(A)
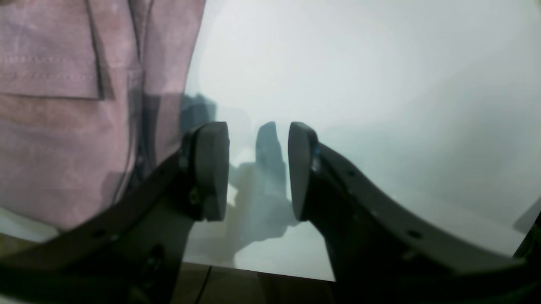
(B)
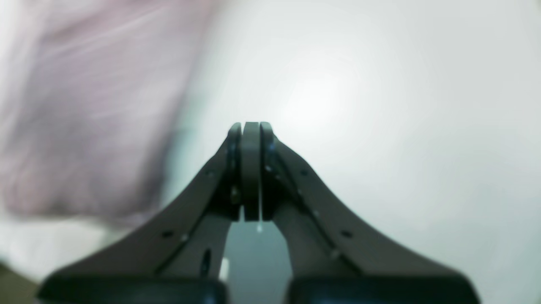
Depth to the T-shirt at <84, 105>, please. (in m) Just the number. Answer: 0.207
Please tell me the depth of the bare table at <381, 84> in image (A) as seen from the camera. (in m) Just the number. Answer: 0.143
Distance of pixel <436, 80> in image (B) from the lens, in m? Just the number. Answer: 0.178
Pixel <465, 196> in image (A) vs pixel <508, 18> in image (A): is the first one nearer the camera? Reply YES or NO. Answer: NO
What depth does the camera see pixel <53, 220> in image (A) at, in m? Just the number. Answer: 0.126
